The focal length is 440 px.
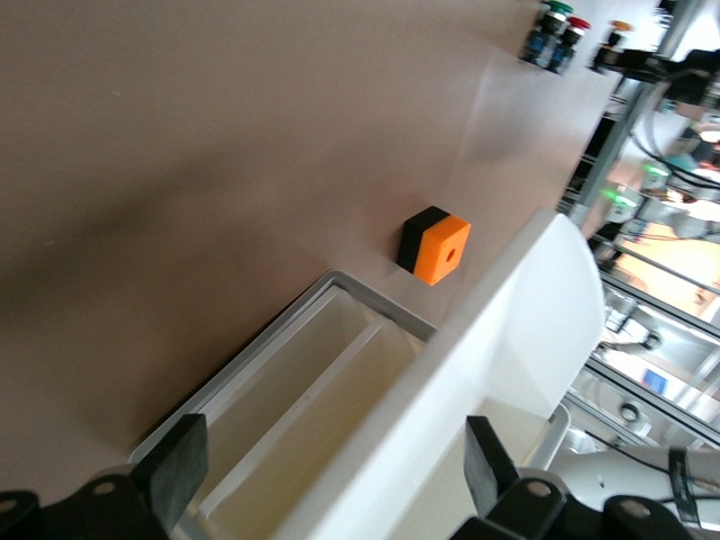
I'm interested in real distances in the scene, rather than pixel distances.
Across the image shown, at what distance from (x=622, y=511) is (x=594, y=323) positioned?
0.243 metres

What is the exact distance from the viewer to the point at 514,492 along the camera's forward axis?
10.4 centimetres

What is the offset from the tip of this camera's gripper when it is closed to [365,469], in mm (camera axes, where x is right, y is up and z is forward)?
(11, -22, 24)

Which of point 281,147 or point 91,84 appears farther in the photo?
point 281,147

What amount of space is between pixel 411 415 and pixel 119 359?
9.75 inches

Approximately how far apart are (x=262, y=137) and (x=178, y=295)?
0.141 metres

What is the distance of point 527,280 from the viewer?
0.279m

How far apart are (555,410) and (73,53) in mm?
430

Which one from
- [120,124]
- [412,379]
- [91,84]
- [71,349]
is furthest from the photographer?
[71,349]

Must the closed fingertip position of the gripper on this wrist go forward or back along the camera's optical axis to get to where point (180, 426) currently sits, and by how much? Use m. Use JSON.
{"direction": "back", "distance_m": 0.026}

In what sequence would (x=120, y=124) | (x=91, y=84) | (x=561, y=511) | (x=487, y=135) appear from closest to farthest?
1. (x=561, y=511)
2. (x=91, y=84)
3. (x=120, y=124)
4. (x=487, y=135)

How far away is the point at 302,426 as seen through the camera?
1.369 ft

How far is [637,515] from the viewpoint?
0.303 ft

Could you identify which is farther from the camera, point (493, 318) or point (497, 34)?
point (497, 34)

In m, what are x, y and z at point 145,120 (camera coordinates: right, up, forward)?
(-0.131, 0.093, 0.260)

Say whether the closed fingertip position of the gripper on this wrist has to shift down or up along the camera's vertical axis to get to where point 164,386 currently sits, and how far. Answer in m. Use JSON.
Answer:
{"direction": "down", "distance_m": 0.038}

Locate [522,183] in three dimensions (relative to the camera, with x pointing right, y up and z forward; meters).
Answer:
(0.340, 0.195, 0.929)

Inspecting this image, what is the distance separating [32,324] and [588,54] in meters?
0.975

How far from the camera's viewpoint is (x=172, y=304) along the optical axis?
34.8cm

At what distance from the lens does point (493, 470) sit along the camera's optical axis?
115mm

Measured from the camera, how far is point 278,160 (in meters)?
0.358

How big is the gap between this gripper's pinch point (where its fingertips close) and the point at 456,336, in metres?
0.085

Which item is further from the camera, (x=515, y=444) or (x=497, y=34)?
(x=497, y=34)

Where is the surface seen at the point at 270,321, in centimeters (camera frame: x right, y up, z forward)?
(-10.0, -5.0, 46.8)

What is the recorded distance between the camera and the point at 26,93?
0.691ft

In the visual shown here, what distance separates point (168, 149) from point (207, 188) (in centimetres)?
4.4

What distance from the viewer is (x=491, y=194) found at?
31.58 inches
